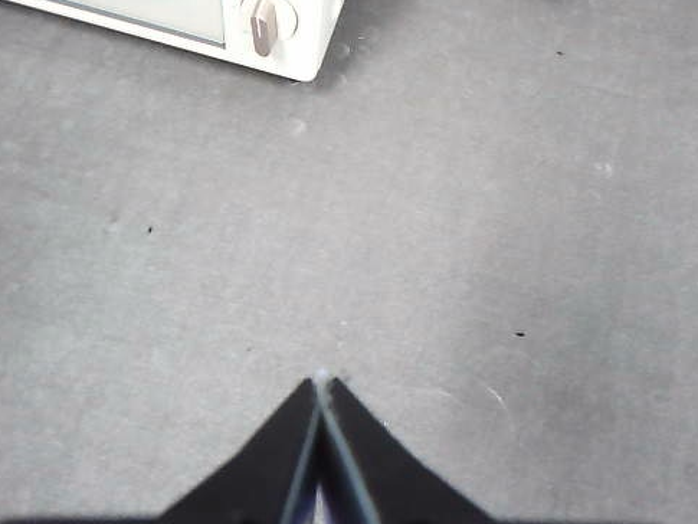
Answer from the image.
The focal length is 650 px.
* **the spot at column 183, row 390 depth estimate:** 37.9cm.
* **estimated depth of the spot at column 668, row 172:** 49.1cm.
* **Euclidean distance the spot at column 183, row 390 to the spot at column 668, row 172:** 37.9cm.
